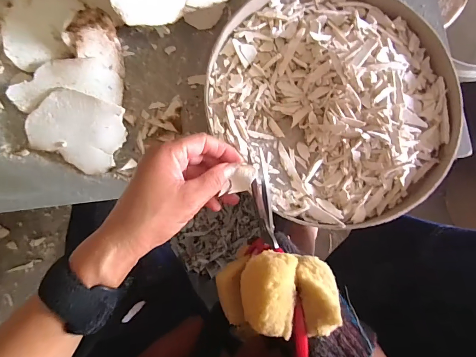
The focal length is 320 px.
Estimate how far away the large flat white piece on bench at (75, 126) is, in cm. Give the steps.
Edge pixels: (33, 110), (119, 149)
Real size ≈ 10.9 cm
Size in pixels = √((119 − 33)² + (149 − 110)²) = 94 px
Depth = focal length × real size / size in pixels = 320 × 10.9 / 94 = 37.1 cm
